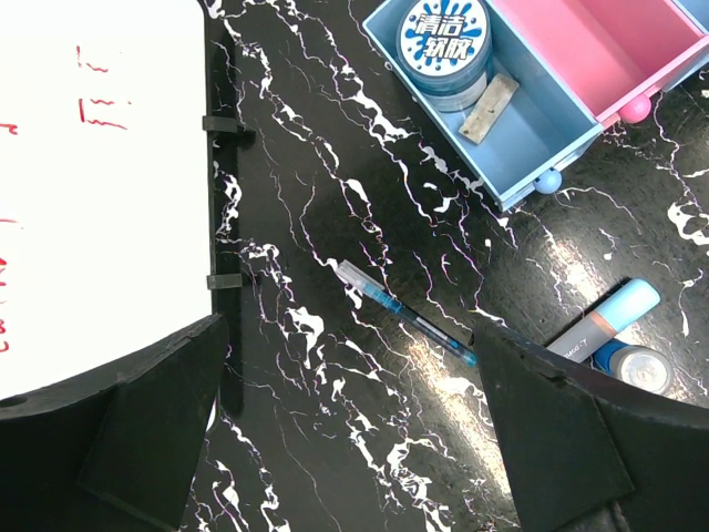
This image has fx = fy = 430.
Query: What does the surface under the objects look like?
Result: It is a shiny black surface with a white marble-like pattern.
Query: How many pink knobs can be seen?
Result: There is one pink knob.
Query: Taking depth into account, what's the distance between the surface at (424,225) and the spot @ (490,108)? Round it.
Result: About 11 cm apart.
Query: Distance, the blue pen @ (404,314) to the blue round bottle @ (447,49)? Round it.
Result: It comes to 20 cm.
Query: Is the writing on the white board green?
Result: No, it's red.
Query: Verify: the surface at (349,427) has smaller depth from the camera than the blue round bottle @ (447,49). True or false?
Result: False.
